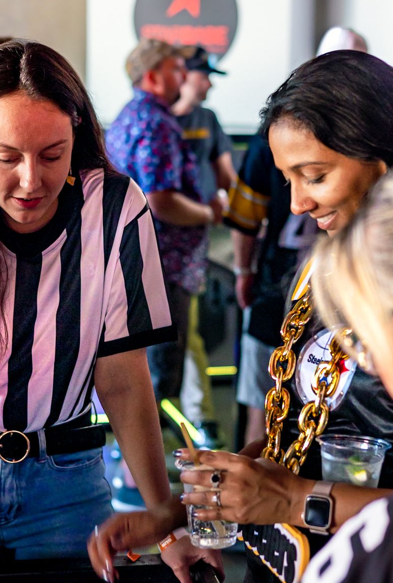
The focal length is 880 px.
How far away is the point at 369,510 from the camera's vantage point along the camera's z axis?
31.5 inches

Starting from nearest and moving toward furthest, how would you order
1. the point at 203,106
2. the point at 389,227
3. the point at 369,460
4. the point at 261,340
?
the point at 389,227, the point at 369,460, the point at 261,340, the point at 203,106

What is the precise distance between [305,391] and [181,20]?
494 cm

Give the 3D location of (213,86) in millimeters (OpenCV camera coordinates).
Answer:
(116, -1358, 5914)

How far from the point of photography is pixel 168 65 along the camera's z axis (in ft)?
13.8

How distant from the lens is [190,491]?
4.27 feet

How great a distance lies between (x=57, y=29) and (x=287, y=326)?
552 cm

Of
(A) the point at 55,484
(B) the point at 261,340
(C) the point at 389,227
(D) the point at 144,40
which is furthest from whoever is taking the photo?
(D) the point at 144,40

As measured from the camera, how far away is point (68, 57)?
6.66 meters

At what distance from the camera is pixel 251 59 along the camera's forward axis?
5.95 m

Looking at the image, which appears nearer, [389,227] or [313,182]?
[389,227]

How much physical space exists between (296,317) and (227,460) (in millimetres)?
350

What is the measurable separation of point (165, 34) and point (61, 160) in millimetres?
4546

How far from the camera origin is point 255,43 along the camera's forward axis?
591 cm

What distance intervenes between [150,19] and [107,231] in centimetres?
455

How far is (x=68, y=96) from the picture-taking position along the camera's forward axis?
165 cm

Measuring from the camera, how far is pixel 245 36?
591 cm

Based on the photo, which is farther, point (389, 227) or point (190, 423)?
point (190, 423)

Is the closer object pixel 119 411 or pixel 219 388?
pixel 119 411

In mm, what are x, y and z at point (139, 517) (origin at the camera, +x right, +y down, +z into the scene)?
(-101, 397, 1529)

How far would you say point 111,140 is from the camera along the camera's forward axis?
4.10 metres

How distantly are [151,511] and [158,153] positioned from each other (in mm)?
2584

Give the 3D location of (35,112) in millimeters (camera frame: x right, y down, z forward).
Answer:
(-286, -315, 1580)
